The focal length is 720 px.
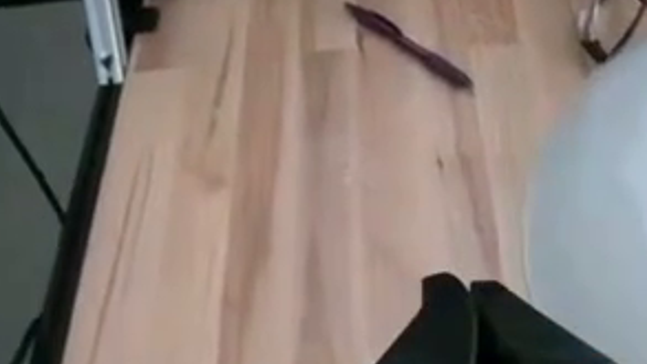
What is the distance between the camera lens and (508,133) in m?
0.491

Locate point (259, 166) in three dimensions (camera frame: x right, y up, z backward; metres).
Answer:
(-0.043, 0.011, -0.511)

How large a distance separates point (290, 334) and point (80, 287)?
144 mm

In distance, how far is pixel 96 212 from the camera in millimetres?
512

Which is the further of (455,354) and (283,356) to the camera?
(283,356)

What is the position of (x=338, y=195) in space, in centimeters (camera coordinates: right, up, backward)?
(1.2, -0.9, -48.6)

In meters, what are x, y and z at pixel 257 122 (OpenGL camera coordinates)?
(-0.046, 0.044, -0.535)

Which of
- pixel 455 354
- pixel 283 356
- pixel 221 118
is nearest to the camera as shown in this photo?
pixel 455 354

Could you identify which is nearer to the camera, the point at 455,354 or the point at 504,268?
the point at 455,354

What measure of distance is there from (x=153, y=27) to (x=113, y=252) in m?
0.215

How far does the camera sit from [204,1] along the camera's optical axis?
624 millimetres

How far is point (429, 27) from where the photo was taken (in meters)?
0.562

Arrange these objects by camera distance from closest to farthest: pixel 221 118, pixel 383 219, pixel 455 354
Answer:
pixel 455 354
pixel 383 219
pixel 221 118

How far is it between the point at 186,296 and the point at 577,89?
1.003 feet

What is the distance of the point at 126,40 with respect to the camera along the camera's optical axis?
0.602 metres

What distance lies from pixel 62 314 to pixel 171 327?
0.072 m

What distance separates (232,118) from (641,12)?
1.058ft

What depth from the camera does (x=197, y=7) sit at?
2.034 feet

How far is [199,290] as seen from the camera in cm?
46.2

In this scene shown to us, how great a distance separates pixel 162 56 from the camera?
1.943 feet

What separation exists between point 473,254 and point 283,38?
0.247 metres

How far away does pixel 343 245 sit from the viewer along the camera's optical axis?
462 millimetres

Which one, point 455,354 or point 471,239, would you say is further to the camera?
point 471,239
